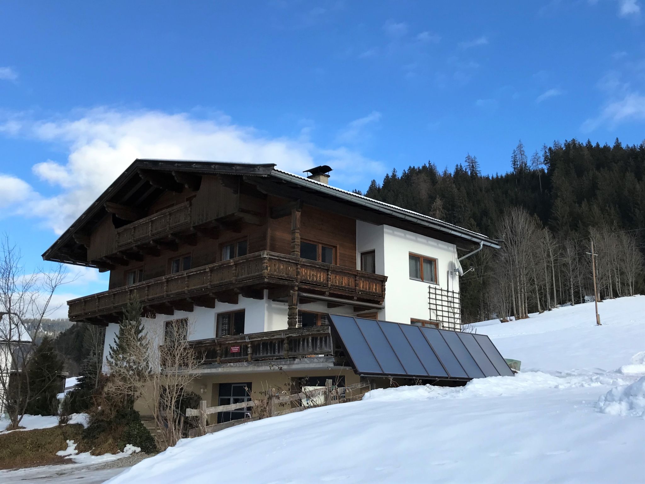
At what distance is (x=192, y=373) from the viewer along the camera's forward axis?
21891 mm

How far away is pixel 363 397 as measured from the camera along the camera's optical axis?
14.4m

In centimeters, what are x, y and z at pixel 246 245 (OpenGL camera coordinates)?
(-321, -15, -2470)

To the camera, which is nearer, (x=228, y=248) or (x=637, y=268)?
(x=228, y=248)

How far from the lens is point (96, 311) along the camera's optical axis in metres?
30.0

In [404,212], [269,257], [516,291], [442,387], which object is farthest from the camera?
[516,291]

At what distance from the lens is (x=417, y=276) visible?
26672mm

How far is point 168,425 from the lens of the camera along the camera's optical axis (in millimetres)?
13578

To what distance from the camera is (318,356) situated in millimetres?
17969

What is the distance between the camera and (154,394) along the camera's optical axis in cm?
1903

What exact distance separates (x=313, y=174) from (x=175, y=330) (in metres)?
10.4

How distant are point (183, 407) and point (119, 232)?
37.8ft

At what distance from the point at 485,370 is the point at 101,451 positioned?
1393 cm

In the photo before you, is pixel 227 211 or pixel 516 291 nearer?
pixel 227 211

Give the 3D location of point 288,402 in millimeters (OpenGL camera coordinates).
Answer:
(-832, -3865, -14055)

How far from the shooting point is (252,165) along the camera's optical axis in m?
21.2

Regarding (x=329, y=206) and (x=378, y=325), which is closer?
(x=378, y=325)

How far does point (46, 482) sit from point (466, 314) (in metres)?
61.3

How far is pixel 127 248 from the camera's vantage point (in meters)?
29.0

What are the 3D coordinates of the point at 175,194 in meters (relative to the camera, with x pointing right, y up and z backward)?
(-7.37, 2.37, -29.27)

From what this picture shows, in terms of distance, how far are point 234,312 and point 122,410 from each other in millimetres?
5698

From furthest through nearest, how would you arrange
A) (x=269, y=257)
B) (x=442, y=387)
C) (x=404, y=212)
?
(x=404, y=212) > (x=269, y=257) > (x=442, y=387)

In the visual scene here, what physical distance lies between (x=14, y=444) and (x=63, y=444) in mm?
1754
